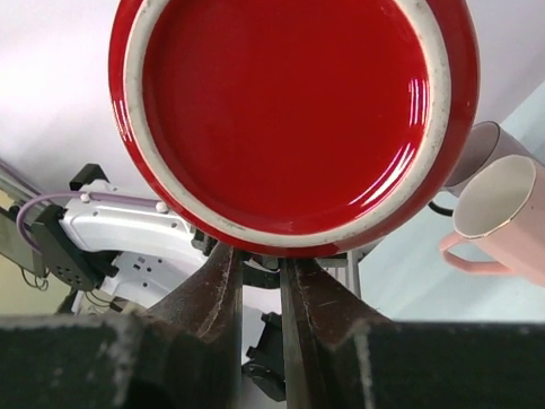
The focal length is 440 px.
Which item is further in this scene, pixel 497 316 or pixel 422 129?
pixel 497 316

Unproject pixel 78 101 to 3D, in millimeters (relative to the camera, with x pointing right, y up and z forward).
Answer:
(-347, 185, 776)

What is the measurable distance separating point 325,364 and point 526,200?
1.095 ft

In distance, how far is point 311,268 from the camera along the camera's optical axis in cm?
10.6

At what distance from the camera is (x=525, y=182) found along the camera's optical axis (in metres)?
0.36

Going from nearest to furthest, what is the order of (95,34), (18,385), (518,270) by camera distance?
(18,385)
(518,270)
(95,34)

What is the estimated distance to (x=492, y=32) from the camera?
63.0 centimetres

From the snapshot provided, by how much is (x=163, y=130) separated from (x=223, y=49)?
0.079 feet

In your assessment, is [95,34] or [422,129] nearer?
[422,129]

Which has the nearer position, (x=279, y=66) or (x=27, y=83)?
(x=279, y=66)

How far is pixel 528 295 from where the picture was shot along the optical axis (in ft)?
1.38

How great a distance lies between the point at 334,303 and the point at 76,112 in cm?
81.4

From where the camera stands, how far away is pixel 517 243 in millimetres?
341

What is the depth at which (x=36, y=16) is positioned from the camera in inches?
27.84

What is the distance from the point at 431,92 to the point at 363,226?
3.4cm

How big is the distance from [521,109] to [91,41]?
67.1 cm

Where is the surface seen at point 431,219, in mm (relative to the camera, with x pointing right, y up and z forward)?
(234, -22, 652)

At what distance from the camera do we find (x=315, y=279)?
0.323 feet

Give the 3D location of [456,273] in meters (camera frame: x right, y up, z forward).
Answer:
(0.221, -0.083, 0.533)

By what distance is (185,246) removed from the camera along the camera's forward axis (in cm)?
40.4

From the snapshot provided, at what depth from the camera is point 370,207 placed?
0.340 ft

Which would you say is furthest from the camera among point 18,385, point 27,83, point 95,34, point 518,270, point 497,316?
point 27,83

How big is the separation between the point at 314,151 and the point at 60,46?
768 mm
